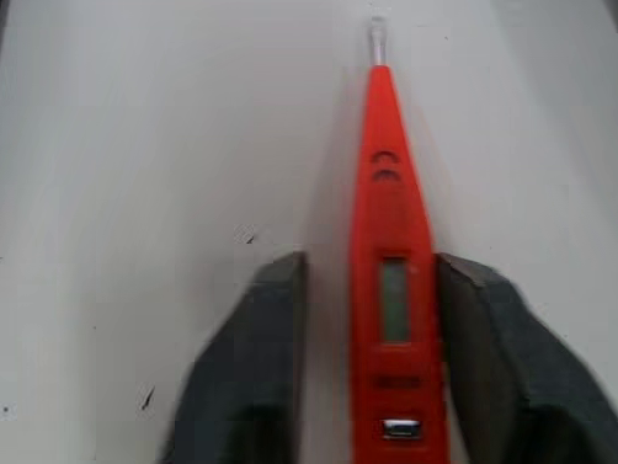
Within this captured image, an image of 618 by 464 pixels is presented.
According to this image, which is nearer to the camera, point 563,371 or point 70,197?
point 563,371

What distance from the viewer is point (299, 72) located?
11.3cm

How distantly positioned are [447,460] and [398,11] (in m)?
0.099

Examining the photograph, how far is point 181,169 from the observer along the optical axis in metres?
0.109

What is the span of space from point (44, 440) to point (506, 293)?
9.1 cm

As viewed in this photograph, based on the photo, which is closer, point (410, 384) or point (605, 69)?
point (410, 384)

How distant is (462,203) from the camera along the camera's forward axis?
100 millimetres

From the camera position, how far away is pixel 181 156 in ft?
0.360

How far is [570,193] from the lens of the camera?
0.103 metres

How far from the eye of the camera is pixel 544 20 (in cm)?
11.8

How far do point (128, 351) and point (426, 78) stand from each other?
0.287 feet

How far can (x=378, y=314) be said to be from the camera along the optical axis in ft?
0.296

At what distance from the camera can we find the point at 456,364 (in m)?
0.087

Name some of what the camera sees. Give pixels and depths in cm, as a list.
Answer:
- slim orange screwdriver (388, 282): 9.2 cm

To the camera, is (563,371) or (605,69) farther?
(605,69)

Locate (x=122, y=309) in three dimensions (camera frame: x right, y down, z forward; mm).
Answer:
(-38, 16, 101)

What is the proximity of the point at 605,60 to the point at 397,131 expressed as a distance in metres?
0.057

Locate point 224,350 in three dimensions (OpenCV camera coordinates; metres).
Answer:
(-0.012, 0.017, 0.070)
